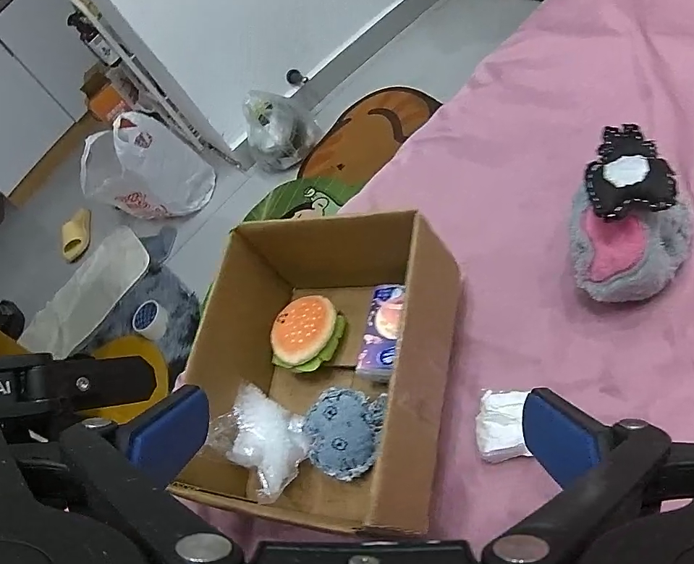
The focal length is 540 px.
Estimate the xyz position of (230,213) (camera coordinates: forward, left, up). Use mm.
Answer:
(1333, 293, 170)

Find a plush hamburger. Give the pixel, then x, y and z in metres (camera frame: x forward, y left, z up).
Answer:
(307,339), at (0.381, 0.028, -0.040)

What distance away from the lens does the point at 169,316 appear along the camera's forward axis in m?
1.205

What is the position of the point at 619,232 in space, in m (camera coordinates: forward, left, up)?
(0.283, -0.157, 0.028)

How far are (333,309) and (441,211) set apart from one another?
0.124 meters

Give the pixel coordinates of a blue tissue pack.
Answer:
(383, 339)

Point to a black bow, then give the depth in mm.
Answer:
(657,192), 254 mm

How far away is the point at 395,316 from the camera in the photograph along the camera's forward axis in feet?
1.219

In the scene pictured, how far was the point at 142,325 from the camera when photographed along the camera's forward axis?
119.0cm

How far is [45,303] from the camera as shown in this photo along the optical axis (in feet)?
5.152

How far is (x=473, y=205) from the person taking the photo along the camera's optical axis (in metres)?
0.426

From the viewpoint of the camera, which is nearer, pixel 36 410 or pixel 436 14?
pixel 36 410

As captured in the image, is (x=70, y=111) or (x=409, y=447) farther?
(x=70, y=111)

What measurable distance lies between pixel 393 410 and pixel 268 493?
119 mm

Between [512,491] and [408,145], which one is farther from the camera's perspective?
[408,145]

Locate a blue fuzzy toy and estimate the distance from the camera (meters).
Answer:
[344, 433], 0.347 meters

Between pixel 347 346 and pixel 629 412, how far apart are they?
20.5 cm

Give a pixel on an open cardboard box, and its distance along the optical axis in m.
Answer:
(438, 292), 0.335 m

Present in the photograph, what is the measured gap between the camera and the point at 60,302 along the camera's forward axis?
1483mm

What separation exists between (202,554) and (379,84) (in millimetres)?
1428

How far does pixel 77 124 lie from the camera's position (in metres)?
2.107

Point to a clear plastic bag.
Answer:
[263,440]

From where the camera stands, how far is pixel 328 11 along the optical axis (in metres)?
1.330
